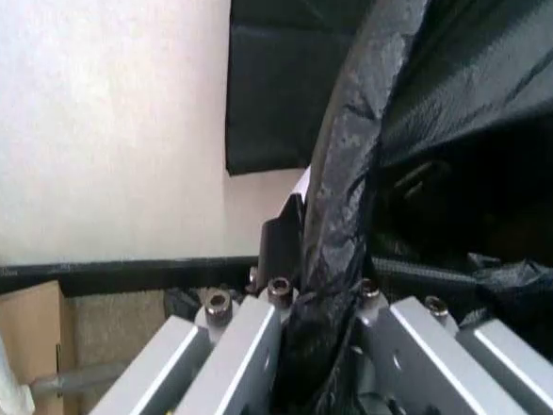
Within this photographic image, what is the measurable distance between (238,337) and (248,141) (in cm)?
26.0

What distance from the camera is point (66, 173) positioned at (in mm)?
345

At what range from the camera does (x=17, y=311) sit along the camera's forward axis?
0.365 meters

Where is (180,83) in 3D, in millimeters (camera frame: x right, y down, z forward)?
(-99, -96, 317)

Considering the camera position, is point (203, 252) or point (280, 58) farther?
point (203, 252)

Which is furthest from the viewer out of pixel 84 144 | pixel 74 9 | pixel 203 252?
pixel 203 252

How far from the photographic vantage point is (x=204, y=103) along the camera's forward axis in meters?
0.333

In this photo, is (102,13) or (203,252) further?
(203,252)

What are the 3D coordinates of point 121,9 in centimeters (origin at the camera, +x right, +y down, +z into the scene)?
(-13.8, -13.2, 27.2)

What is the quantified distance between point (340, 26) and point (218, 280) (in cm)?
33.4

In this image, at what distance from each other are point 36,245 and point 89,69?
0.210m

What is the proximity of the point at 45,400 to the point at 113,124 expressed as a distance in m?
0.232

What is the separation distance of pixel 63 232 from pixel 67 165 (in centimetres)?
8.5

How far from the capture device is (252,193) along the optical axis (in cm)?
41.9

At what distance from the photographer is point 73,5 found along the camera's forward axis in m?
0.263

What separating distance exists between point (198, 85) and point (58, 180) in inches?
7.24

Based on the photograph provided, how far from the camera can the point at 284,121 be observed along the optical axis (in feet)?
1.049

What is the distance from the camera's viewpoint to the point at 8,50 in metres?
0.271

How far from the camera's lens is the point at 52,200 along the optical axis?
0.360 m

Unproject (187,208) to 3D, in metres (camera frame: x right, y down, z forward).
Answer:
(-0.118, 0.002, 0.410)

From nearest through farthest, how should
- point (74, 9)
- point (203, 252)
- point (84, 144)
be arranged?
point (74, 9), point (84, 144), point (203, 252)

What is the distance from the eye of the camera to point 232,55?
281 mm

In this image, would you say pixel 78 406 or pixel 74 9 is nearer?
pixel 74 9
